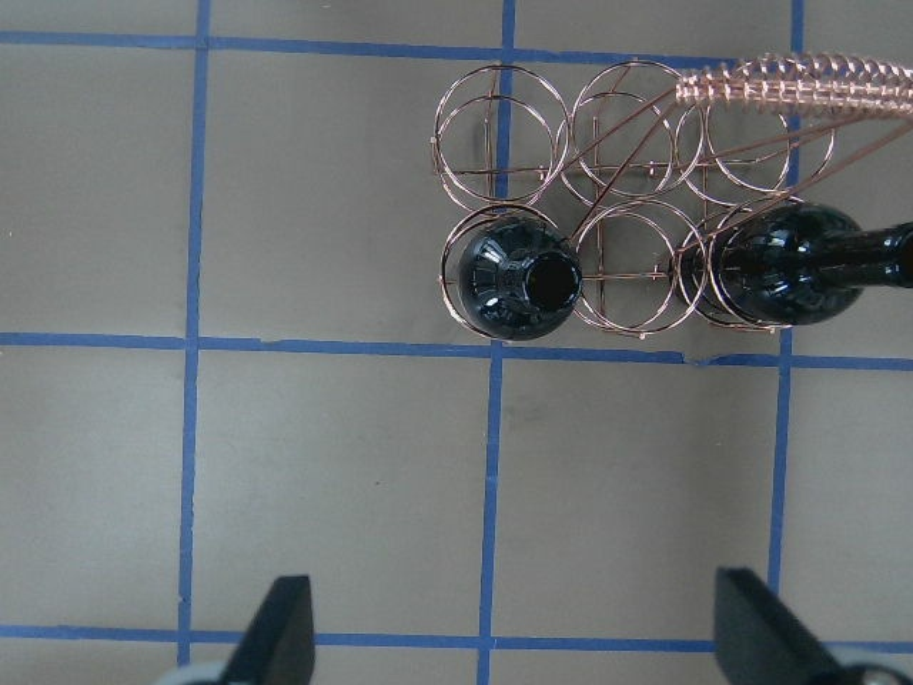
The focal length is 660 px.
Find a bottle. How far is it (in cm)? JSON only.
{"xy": [521, 278], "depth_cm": 28.4}
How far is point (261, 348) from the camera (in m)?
0.529
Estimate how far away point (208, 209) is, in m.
0.524
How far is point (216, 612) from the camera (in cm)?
53.4
